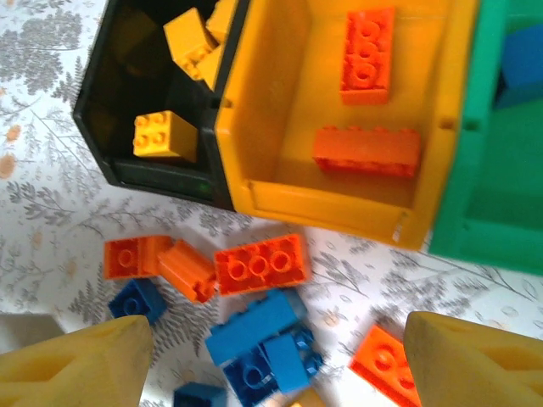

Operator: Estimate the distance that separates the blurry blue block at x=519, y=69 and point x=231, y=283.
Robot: around 218 millimetres
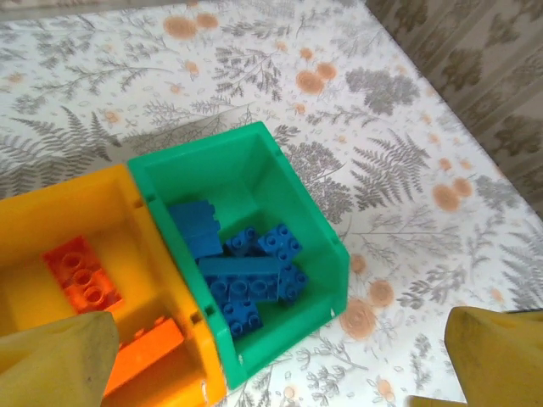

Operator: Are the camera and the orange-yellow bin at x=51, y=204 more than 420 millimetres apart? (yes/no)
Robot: no
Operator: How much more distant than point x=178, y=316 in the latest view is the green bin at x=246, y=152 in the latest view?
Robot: around 79 millimetres
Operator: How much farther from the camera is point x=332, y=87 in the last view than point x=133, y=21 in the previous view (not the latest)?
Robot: 204 millimetres
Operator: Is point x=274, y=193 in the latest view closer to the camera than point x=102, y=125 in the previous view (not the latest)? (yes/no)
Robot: no
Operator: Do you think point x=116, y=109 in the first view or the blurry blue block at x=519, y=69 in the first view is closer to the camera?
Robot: the blurry blue block at x=519, y=69 in the first view
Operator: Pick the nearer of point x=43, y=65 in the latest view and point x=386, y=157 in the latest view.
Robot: point x=43, y=65 in the latest view
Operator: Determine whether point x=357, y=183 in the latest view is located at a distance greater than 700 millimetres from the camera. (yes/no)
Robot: no
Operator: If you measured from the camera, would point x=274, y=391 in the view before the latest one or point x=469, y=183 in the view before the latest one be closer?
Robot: point x=469, y=183 in the view before the latest one
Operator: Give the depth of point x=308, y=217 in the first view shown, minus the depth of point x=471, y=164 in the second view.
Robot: -273 millimetres
